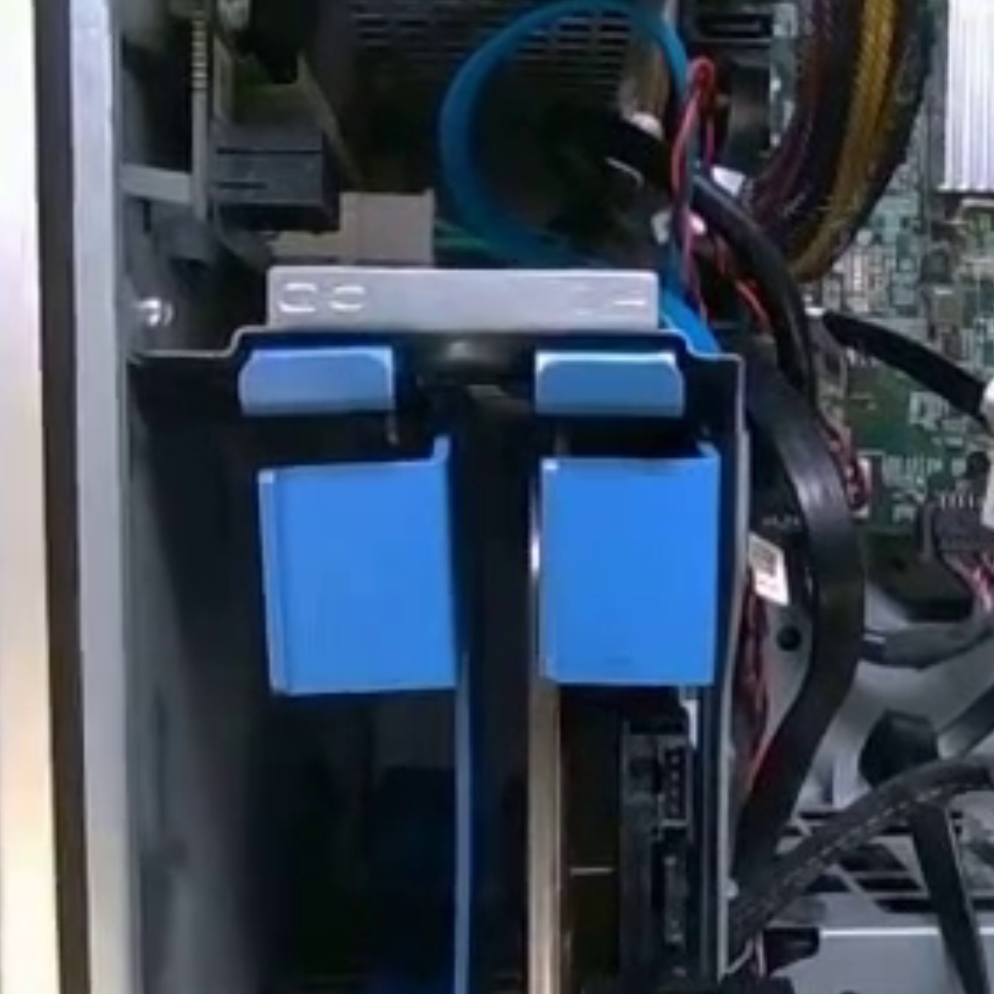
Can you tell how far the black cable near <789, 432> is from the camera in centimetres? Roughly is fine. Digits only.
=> 20
